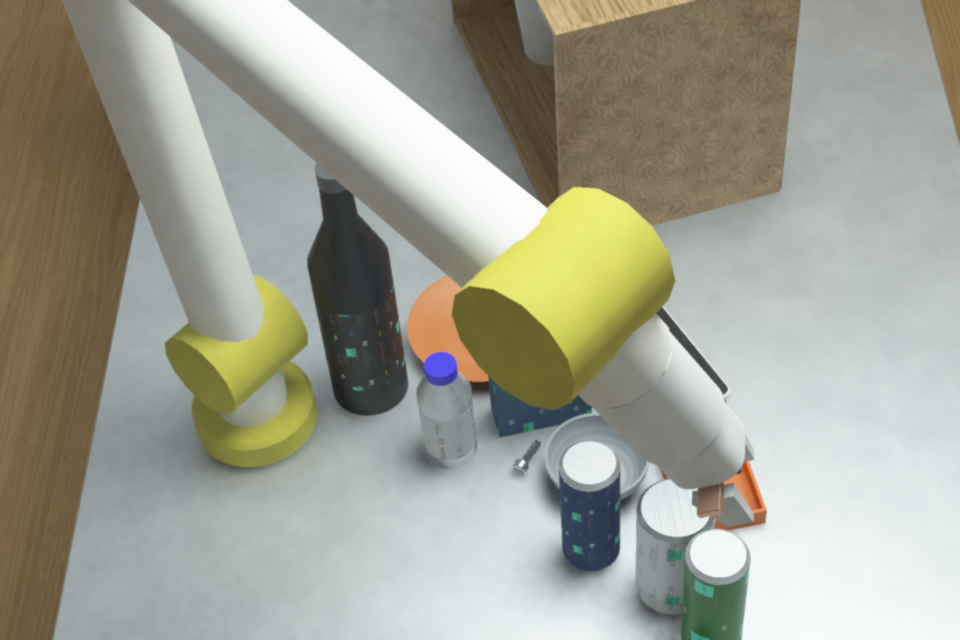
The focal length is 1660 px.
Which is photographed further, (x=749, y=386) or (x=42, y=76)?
(x=42, y=76)

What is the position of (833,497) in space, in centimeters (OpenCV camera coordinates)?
(32.8, 16.4, 153.4)

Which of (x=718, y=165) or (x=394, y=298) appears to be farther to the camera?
(x=718, y=165)

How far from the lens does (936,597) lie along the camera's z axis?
1458mm

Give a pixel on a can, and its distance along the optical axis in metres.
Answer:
(590,505), 1.415 metres

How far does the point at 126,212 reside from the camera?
10.403 feet

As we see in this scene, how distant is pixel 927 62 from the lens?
75.73 inches

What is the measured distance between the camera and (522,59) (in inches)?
77.19

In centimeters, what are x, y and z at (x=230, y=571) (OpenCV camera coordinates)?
(-22.9, 23.1, 152.2)

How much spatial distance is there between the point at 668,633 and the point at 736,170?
21.23 inches

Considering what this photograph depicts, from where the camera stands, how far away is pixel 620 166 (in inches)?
66.82

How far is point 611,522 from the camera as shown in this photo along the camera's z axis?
4.744 ft

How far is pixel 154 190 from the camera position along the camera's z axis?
54.15 inches

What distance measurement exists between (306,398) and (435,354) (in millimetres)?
164

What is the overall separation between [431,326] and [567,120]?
0.827ft

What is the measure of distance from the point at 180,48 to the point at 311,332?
0.507 meters

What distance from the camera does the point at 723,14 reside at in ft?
5.213
